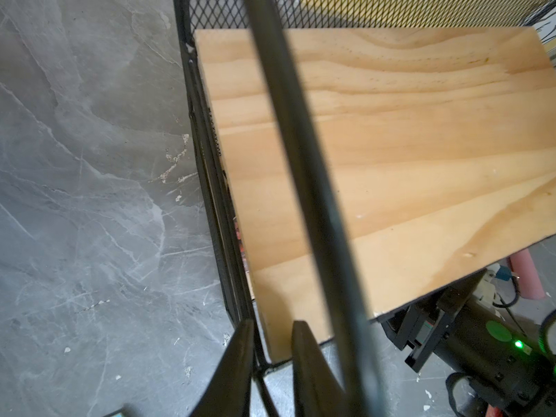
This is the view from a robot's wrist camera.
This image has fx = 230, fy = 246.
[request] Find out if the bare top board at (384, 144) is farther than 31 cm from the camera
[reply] nope
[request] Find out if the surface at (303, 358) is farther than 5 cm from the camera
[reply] yep
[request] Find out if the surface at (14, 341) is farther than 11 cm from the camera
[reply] yep
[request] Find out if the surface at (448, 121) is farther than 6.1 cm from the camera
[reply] yep
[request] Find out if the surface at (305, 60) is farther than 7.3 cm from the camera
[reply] yep
